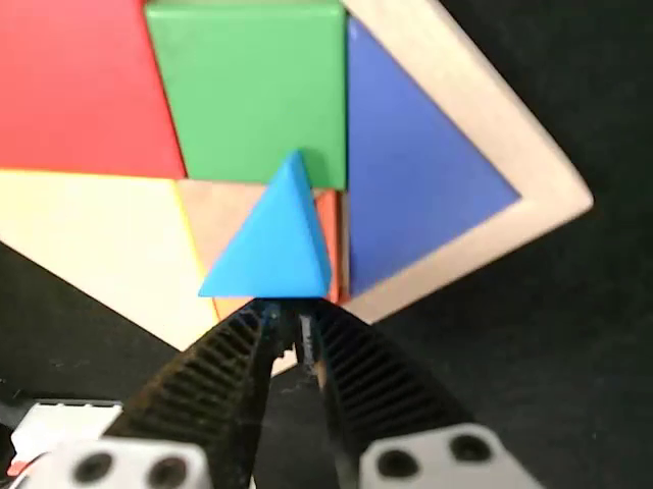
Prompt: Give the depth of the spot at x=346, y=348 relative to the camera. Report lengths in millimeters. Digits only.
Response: 105

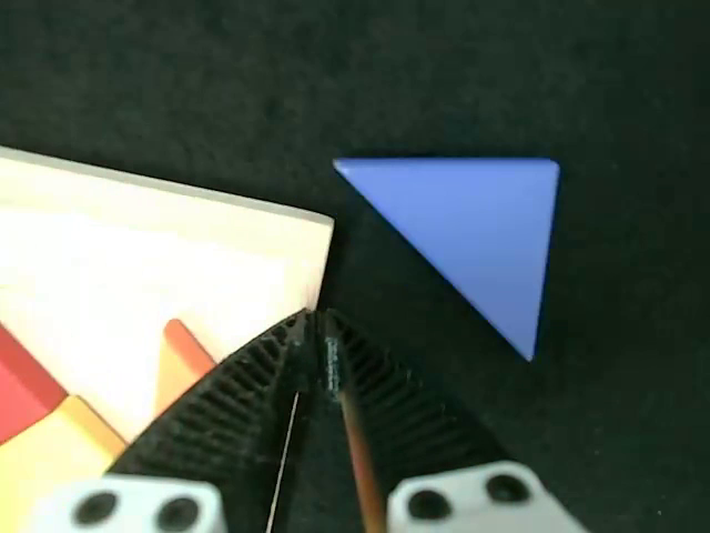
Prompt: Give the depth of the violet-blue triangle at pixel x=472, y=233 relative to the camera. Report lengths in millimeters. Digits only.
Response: 119

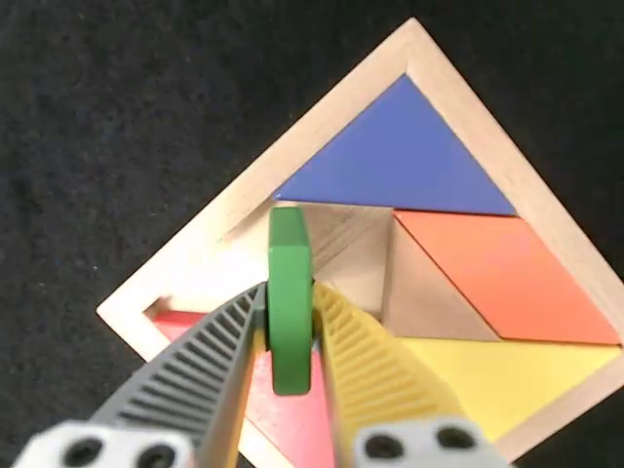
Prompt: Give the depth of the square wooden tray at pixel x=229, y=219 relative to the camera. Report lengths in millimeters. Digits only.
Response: 134

